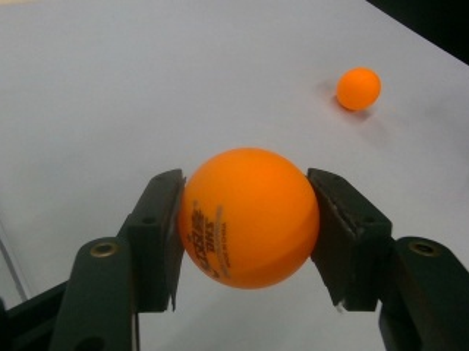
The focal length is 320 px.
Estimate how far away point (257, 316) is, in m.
0.178
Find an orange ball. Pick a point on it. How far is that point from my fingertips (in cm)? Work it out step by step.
Where the fingertips would meet: at (243, 193), depth ≈ 11.2 cm
Orange ball: at (359, 82), depth ≈ 29.1 cm
Ahead = object depth - fingertip depth = 29.1 - 11.2 = 17.9 cm
Right of the fingertips ≈ 12.5 cm
Down from the fingertips ≈ -9.2 cm
Straight-line distance = √(ahead² + right² + down²) = √(17.9² + 12.5² + (-9.2)²) = 23.7 cm
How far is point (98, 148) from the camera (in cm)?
22.1
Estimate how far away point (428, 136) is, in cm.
32.4
